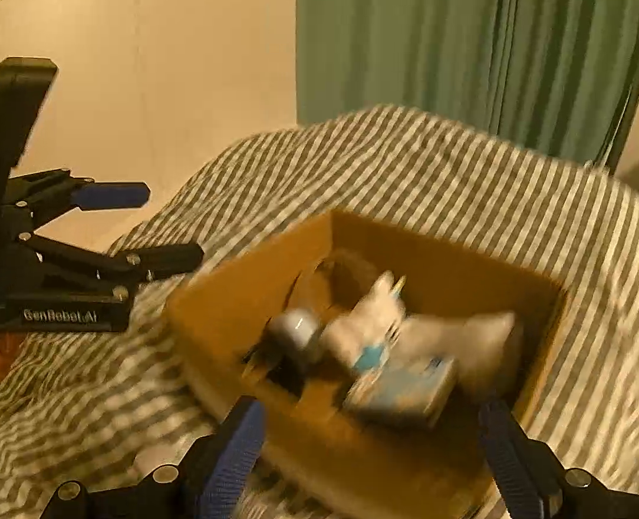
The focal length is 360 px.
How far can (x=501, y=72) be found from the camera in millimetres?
1865

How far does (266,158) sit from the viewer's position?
0.564 m

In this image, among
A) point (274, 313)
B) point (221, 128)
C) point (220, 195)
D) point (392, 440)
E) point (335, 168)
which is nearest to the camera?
point (392, 440)

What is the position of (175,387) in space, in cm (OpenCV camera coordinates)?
(-11.1, 9.2, 24.7)

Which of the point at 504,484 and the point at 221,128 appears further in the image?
the point at 221,128

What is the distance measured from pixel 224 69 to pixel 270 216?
0.557 m

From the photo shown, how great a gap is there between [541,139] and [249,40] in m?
1.946

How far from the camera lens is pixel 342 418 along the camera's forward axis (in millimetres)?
251

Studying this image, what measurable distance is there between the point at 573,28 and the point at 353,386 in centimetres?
235.2

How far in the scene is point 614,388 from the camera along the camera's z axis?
227mm

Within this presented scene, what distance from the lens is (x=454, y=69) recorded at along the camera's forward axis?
5.336 ft

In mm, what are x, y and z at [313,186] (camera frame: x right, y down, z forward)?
(-9, -96, 476)

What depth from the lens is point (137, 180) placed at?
727 millimetres

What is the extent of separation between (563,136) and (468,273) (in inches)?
86.16

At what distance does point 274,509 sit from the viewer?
18.6 cm

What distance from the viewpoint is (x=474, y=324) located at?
0.259 m

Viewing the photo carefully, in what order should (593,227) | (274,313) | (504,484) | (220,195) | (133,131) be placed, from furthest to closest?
(133,131) → (220,195) → (593,227) → (274,313) → (504,484)

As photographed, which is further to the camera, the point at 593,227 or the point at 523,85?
the point at 523,85

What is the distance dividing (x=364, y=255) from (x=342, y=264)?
0.022m

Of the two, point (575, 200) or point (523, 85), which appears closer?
point (575, 200)

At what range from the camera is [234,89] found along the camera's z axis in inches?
32.48

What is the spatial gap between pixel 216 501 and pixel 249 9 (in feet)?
3.128

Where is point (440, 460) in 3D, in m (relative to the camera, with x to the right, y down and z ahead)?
(0.080, 0.136, 0.212)
